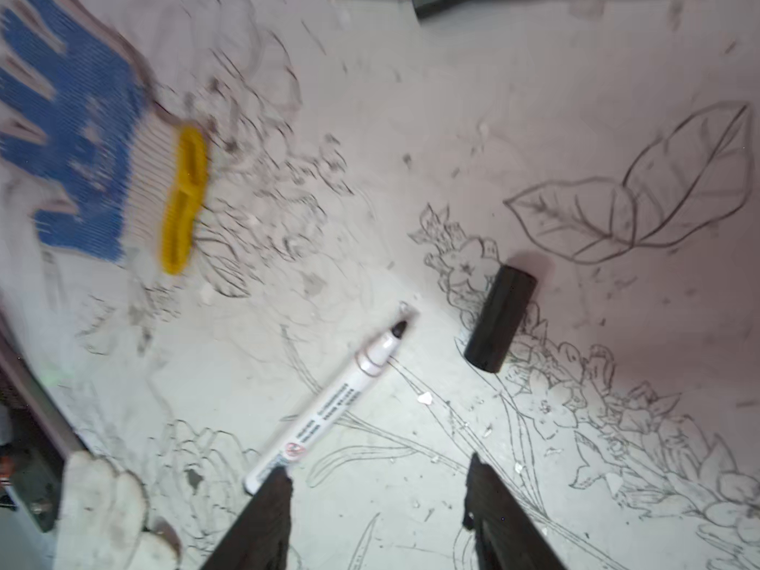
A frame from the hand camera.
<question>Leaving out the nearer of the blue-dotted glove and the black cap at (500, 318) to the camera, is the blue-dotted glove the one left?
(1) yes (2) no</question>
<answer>1</answer>
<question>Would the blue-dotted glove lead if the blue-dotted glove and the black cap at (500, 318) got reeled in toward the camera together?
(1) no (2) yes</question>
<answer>1</answer>
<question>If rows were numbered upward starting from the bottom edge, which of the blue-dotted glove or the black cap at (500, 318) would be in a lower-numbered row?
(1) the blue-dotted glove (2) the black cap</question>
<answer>2</answer>
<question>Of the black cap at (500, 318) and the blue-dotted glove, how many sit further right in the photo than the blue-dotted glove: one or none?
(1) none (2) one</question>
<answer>2</answer>
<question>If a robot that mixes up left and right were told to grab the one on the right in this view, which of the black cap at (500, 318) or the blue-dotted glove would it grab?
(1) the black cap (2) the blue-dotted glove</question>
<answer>2</answer>
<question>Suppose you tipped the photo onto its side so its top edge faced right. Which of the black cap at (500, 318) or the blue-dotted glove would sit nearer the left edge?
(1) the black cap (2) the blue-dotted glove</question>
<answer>1</answer>
